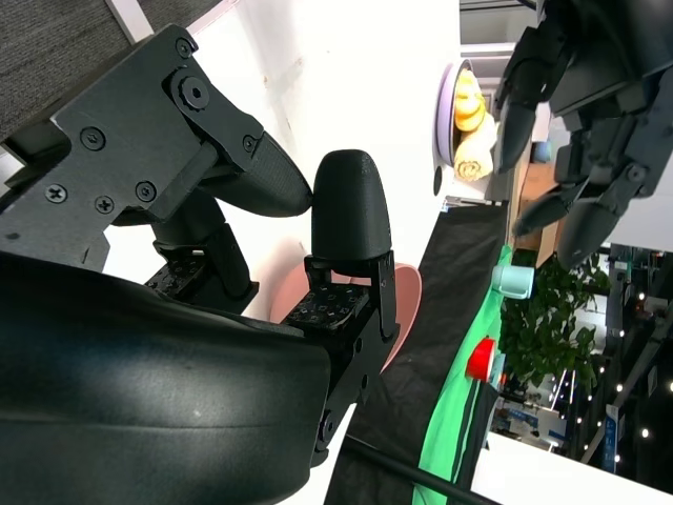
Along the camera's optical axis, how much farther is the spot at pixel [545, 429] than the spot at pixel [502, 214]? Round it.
Around 348 centimetres.
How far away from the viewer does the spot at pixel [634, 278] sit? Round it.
Around 449 centimetres.
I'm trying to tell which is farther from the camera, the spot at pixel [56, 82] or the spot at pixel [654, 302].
The spot at pixel [654, 302].
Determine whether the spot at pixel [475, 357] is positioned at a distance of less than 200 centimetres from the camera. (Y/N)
Y.
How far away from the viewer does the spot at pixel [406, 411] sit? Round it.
Around 86 centimetres.
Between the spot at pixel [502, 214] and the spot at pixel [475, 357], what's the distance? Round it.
Around 38 centimetres.
